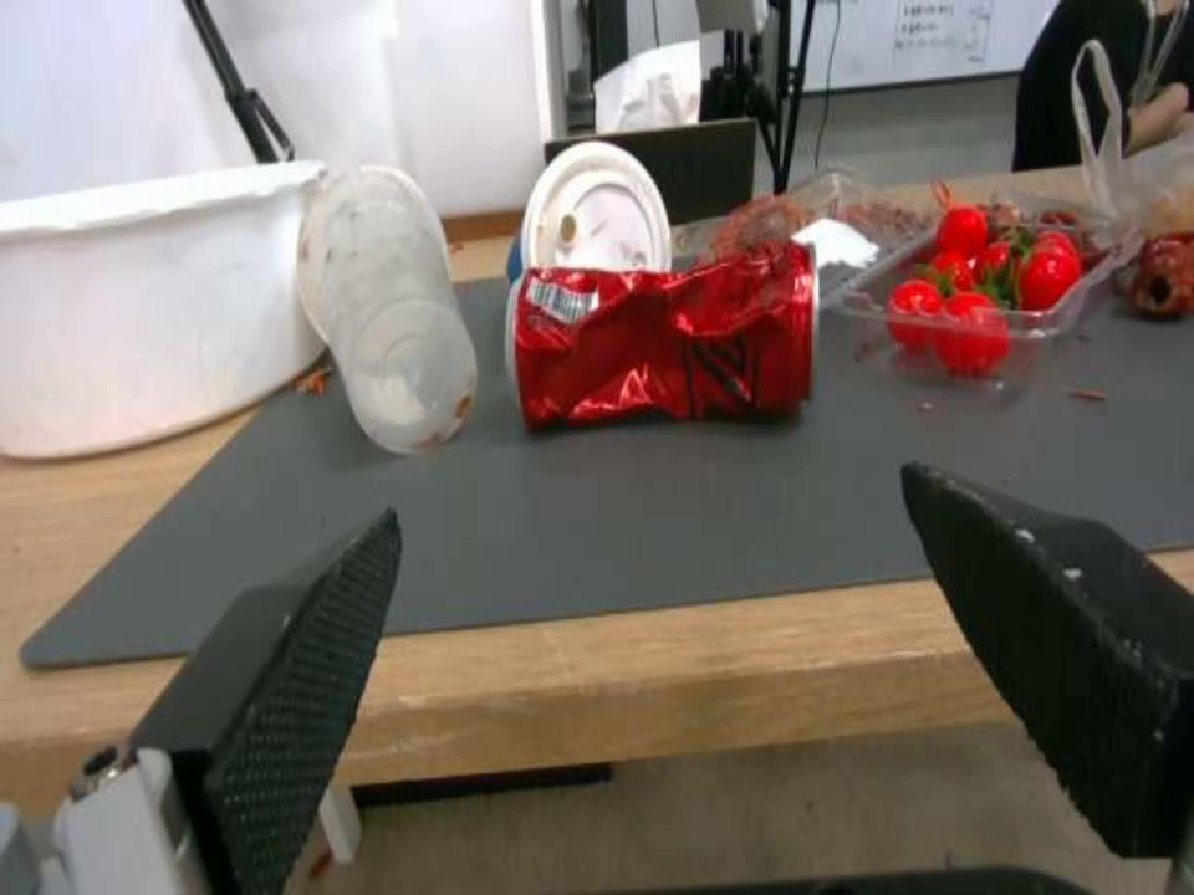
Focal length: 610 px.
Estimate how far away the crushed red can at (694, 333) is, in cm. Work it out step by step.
True span ≈ 12.8 cm
Edge pixels: (508, 341), (816, 328)
Span in pixels = sqrt((816 - 508)^2 + (341 - 328)^2) = 308 px
Depth = focal length * true span / span in pixels = 610 * 12.8 / 308 = 25.4 cm
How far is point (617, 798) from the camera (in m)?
1.07
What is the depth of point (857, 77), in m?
2.40
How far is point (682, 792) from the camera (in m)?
1.07
